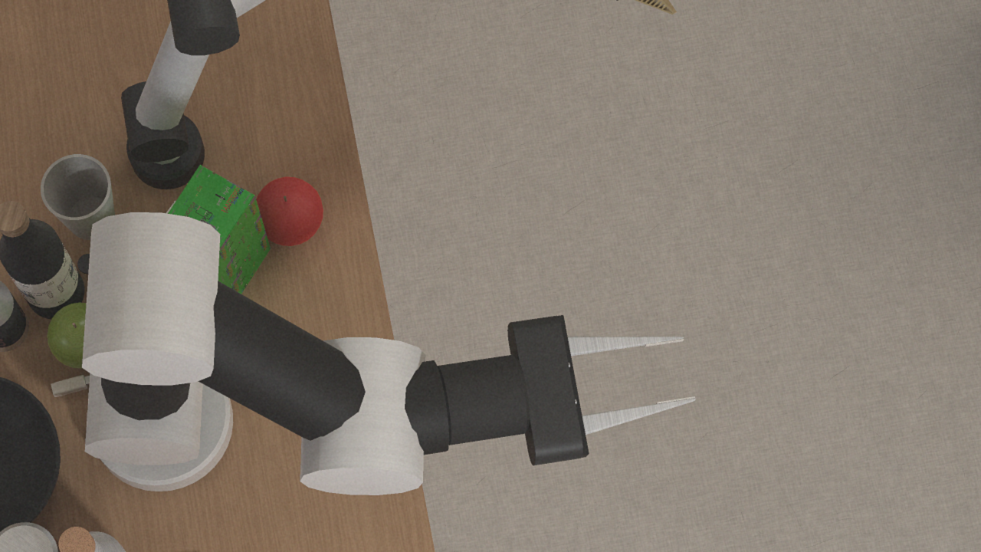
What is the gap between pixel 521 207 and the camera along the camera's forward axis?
11.005ft

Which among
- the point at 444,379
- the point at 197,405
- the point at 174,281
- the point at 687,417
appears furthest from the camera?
the point at 687,417

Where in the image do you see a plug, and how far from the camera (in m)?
[70, 386], 2.301 m

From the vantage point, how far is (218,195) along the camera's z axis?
2204 mm

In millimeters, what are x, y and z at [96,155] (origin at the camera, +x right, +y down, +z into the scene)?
(-413, -126, 2391)

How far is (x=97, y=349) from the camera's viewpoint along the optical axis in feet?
6.075

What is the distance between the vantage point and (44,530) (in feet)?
7.037

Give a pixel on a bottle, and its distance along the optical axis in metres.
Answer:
(37,261), 2.191 metres

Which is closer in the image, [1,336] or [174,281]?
[174,281]

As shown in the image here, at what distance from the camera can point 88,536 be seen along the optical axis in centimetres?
203.1

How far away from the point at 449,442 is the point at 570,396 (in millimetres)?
116

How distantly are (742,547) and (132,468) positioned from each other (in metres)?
1.195

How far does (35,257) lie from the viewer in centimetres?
218.5

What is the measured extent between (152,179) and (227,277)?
159mm

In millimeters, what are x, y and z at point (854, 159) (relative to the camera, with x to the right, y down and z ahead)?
(539, -173, 3376)

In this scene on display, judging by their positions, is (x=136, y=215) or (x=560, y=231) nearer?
(x=136, y=215)

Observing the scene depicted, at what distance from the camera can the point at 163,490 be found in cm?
227.2

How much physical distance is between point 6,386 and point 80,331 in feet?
0.299

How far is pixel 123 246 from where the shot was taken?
1870mm
